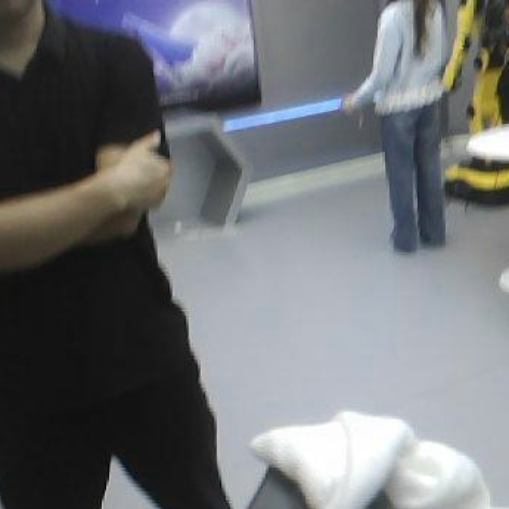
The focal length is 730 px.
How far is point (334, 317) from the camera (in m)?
3.50
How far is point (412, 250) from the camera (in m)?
4.14
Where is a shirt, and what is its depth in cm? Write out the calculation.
Position in the image: (403, 81)
Opposite edges: (374, 55), (445, 61)
Size in pixels = sqrt((445 - 374)^2 + (61 - 55)^2) = 71 px
Actual size ≈ 37.5 cm
Depth = focal length * actual size / size in pixels = 730 * 37.5 / 71 = 385.6 cm
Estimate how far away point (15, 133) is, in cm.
107.9
